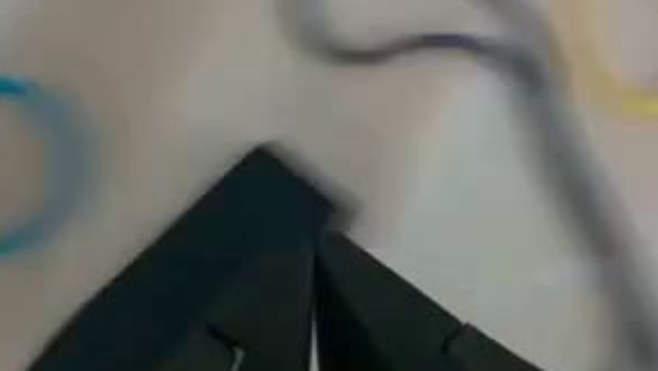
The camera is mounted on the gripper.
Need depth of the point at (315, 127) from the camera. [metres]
0.135 m
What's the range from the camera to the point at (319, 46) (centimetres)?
13.8 cm
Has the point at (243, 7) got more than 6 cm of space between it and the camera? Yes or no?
yes
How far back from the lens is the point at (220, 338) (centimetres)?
7.3 cm
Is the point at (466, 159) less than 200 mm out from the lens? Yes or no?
yes
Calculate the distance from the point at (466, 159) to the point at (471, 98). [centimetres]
1.2 cm
